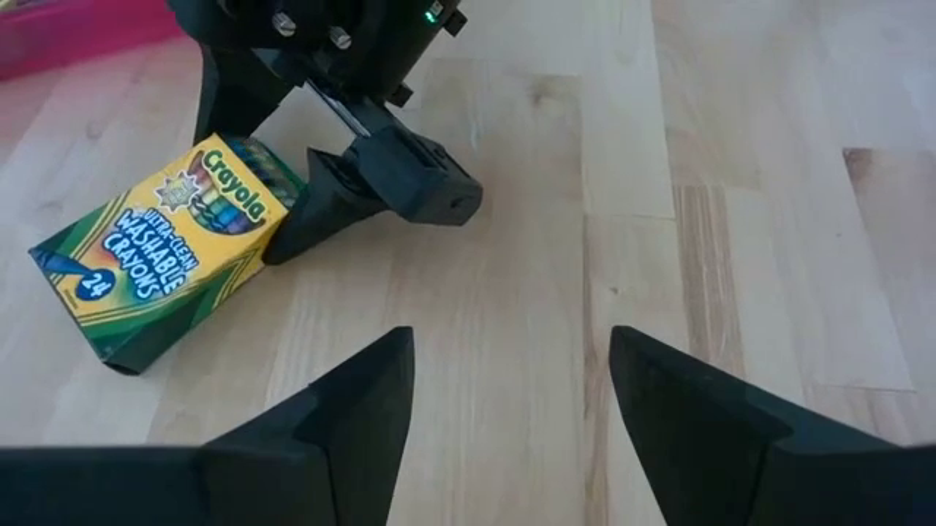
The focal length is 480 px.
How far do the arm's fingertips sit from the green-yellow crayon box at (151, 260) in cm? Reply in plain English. Distance from the fingertips to the green-yellow crayon box at (151, 260): 18.5 cm.
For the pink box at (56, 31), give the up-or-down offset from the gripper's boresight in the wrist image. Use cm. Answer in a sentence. In the tool frame, the up-or-down offset from the tool line to the pink box at (56, 31) is 9.3 cm up.
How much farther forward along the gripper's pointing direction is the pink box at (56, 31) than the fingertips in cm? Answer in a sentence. Projected onto the approach axis, the distance from the fingertips to the pink box at (56, 31) comes to 22.2 cm.
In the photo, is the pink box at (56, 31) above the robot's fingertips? Yes.
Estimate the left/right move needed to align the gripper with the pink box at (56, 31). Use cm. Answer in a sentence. Centering the tool tip on the pink box at (56, 31) calls for a sideways translation of 26.5 cm left.
